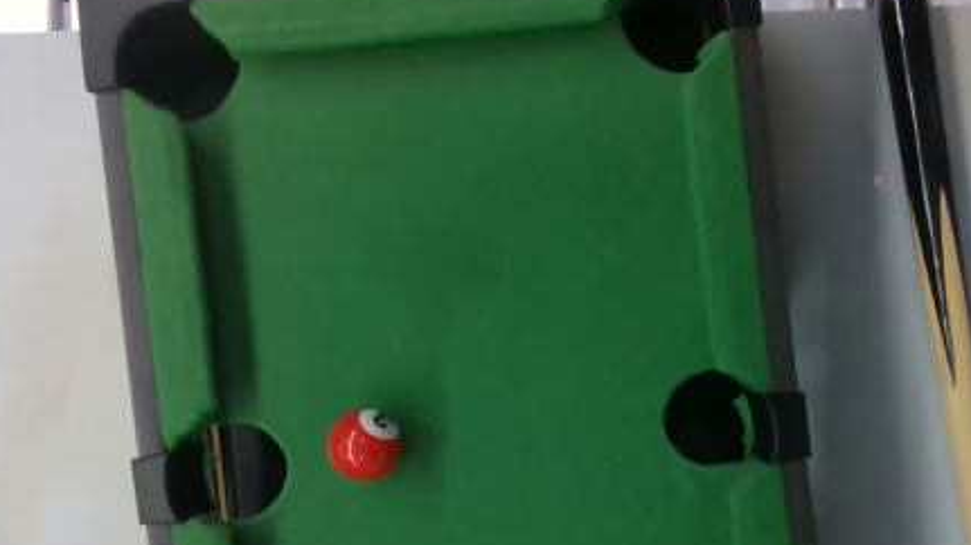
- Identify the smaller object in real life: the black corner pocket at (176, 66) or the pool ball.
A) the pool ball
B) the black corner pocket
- A) the pool ball
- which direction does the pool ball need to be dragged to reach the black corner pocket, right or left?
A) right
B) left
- B) left
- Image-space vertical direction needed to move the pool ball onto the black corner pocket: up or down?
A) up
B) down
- A) up
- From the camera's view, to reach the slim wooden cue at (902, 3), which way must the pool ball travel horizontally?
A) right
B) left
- A) right
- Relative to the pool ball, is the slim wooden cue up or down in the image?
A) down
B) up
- B) up
